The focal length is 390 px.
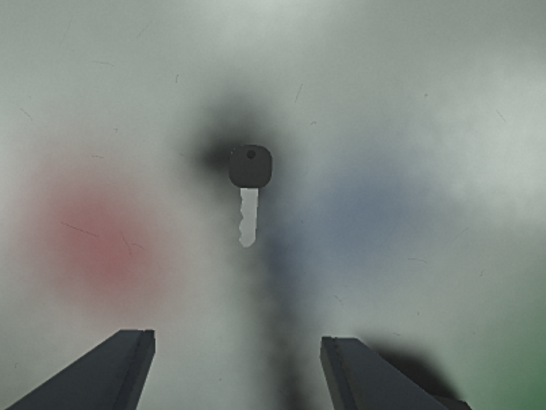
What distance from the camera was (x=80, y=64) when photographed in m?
0.160

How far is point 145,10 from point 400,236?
0.154 metres

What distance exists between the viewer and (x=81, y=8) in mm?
154

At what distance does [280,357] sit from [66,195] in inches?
5.31

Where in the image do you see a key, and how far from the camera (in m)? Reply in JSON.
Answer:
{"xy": [249, 184], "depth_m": 0.178}

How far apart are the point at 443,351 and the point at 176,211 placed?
0.154 metres

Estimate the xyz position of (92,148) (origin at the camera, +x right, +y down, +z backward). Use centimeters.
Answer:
(-8.3, -2.6, -16.9)

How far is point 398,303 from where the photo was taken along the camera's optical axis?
20.4 cm

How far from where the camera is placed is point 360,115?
178 millimetres

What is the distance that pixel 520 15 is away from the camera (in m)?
0.173

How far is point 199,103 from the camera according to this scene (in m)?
0.169

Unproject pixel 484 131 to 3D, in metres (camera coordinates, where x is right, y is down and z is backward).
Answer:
(0.093, -0.033, -0.185)

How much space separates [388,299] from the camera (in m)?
0.203

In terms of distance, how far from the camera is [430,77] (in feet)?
0.579
